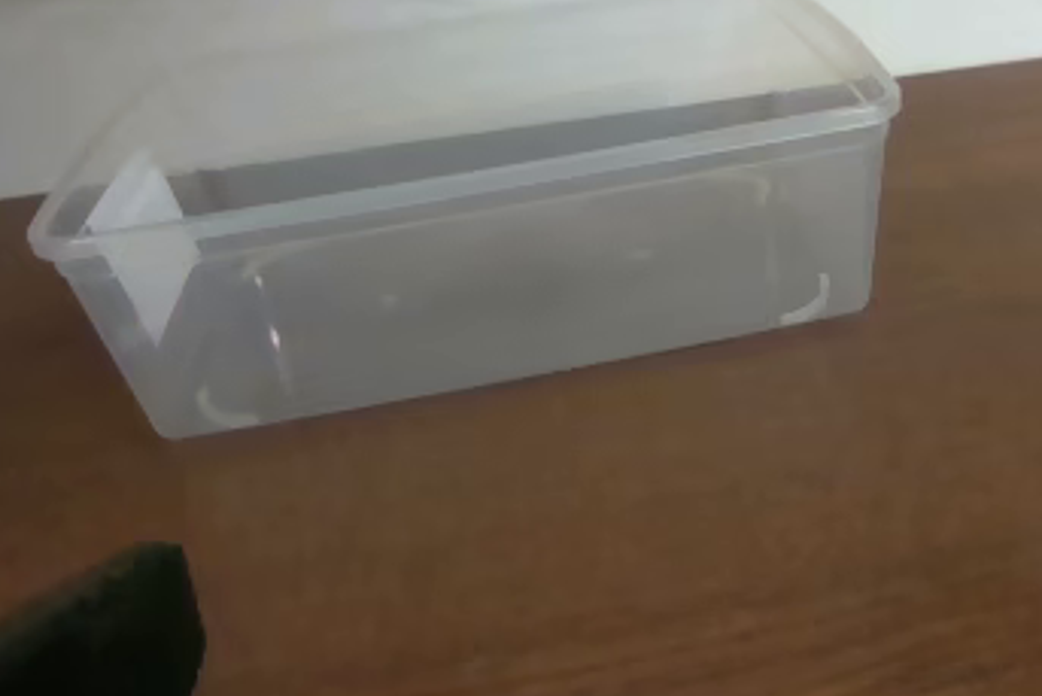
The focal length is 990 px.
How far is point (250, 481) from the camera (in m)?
0.365
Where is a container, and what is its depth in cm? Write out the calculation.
Location: (375, 220)
Endpoints: (61, 273), (884, 128)
Apparent span = √((884 − 61)² + (273 − 128)²) = 836 px
Physical span ≈ 28.5 cm
Depth = focal length × physical span ÷ apparent span = 990 × 28.5 ÷ 836 = 33.8 cm
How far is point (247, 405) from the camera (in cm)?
38.0
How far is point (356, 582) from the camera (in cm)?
31.9
